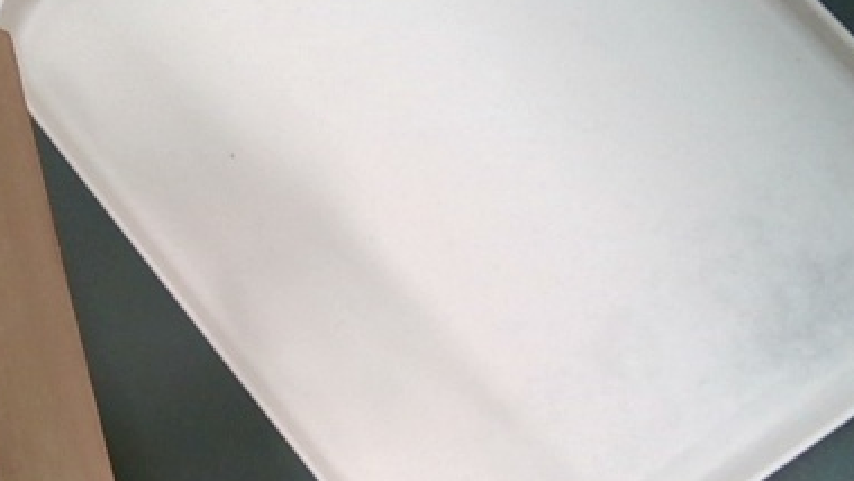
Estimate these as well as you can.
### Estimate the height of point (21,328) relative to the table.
It's 18.8 cm up.

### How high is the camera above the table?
It's 37.6 cm up.

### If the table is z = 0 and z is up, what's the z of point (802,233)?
It's 0.0 cm up.

